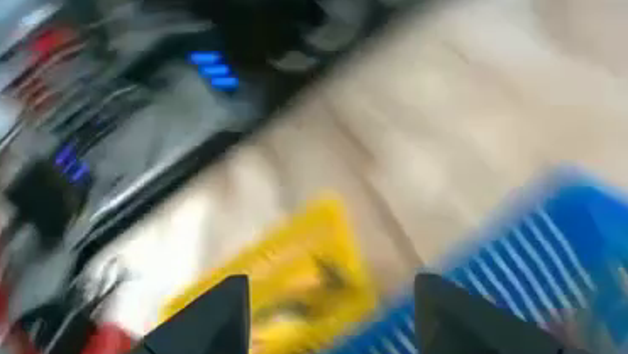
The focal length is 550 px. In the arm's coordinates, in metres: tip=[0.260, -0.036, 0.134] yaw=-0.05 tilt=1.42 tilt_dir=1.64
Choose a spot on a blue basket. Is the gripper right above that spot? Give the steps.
Blue basket: pixel (584, 310)
Where the gripper would land: below the picture
Error right in the picture: about 0.039 m
Error up in the picture: about 0.103 m
Picture right, in the arm's axes = (cos(yaw), sin(yaw)) = (cos(-0.05), sin(-0.05)) = (0.999, -0.050)
Picture up, in the arm's axes = (-sin(yaw), cos(yaw)) = (0.050, 0.999)
Move = error right * picture right + error up * picture up = 0.039 * (0.999, -0.050) + 0.103 * (0.050, 0.999) = (0.044, 0.101) m
Goal = tip + move = (0.260, -0.036) + (0.044, 0.101) = (0.304, 0.065) m
Length of the move = sqrt(0.044^2 + 0.101^2) = 0.110 m
Lined up (within 0.02 m)? 0.110 >= 0.02, so no
